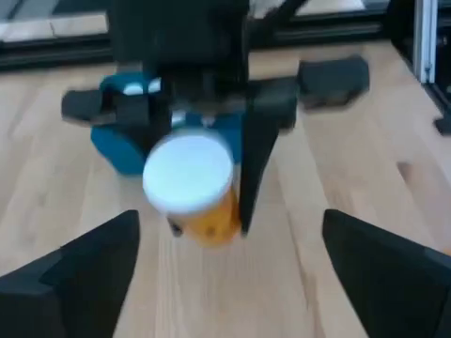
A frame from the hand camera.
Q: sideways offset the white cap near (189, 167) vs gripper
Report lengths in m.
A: 0.018 m left.
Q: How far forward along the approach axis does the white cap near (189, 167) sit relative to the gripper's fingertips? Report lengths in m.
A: Roughly 0.044 m ahead of the tips.
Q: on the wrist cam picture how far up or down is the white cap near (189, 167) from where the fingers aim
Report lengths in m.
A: 0.007 m up in the wrist view.
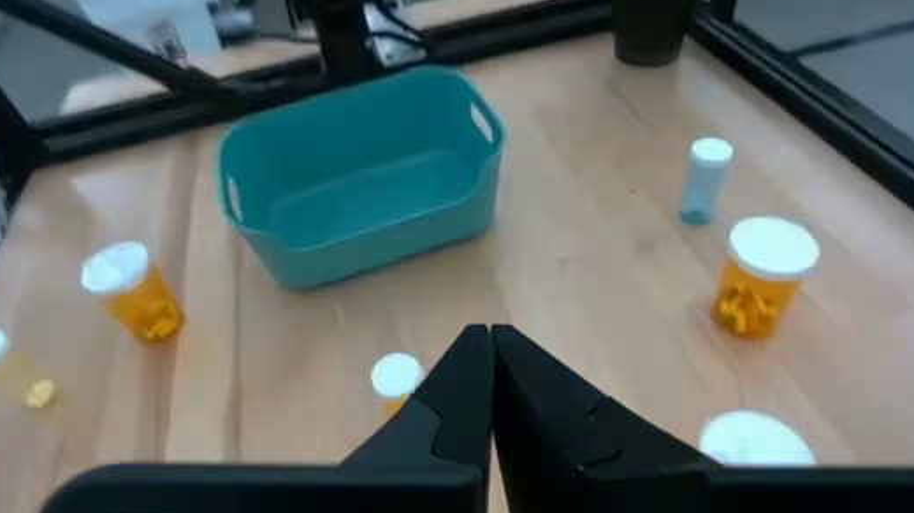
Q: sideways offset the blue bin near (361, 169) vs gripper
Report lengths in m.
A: 0.074 m left.
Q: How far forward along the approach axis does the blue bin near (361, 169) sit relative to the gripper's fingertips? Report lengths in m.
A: Roughly 0.405 m ahead of the tips.
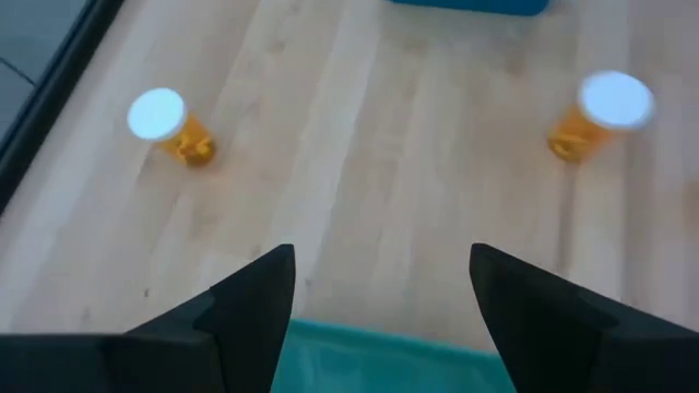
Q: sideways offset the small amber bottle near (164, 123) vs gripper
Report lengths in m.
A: 0.153 m left.
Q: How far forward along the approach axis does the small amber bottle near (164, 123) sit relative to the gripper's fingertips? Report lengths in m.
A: Roughly 0.173 m ahead of the tips.
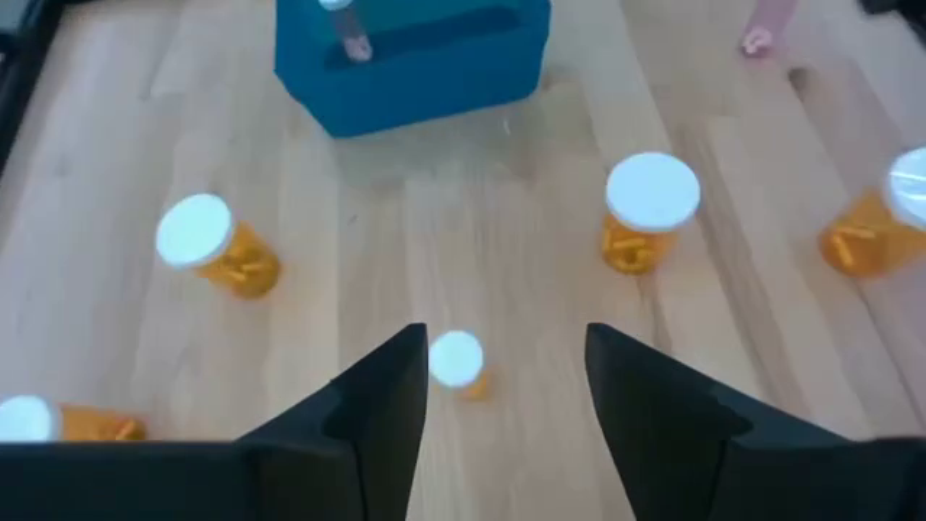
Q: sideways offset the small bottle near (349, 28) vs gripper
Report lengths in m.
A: 0.101 m left.
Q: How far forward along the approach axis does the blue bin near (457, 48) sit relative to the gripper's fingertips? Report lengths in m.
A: Roughly 0.230 m ahead of the tips.
